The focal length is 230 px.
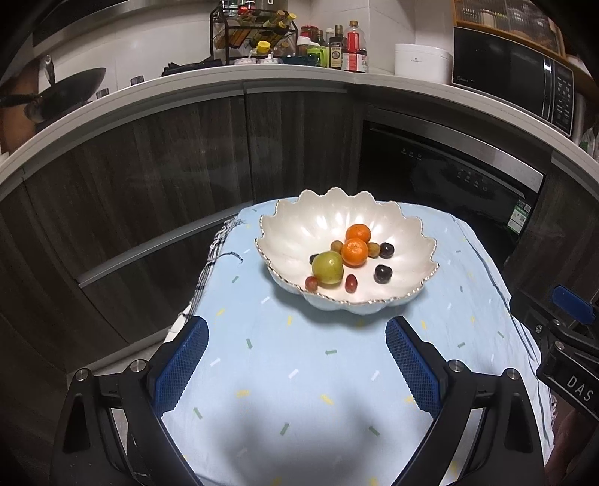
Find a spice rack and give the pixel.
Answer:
[254, 33]

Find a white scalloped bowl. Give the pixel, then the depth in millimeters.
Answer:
(299,232), 419 millimeters

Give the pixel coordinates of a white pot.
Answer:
(423, 62)

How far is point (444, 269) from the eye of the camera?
363mm

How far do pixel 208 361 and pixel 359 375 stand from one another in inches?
7.20

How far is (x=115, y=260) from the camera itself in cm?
46.9

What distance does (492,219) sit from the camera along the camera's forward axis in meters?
0.43

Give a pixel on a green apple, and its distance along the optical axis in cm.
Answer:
[327, 267], 31.2 cm

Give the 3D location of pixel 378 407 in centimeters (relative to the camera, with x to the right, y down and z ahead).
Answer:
(9.2, 17.0, 20.3)

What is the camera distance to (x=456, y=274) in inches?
13.81

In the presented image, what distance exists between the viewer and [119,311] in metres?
0.54

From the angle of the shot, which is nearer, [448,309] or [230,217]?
[448,309]

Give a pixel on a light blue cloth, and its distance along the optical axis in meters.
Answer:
(299, 374), 0.242 meters

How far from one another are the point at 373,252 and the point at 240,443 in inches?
13.37

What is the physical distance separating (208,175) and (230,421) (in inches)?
20.69

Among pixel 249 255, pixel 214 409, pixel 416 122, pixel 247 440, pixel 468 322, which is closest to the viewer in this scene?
pixel 247 440

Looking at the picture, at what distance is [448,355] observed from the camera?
240 millimetres

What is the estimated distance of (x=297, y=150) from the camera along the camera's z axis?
635mm

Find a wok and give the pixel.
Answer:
(63, 97)

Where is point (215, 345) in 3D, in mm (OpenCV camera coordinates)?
(-103, 117, 265)

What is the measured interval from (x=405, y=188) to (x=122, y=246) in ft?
2.74

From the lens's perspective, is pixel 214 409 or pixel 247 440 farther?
pixel 214 409

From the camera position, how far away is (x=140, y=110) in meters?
0.33
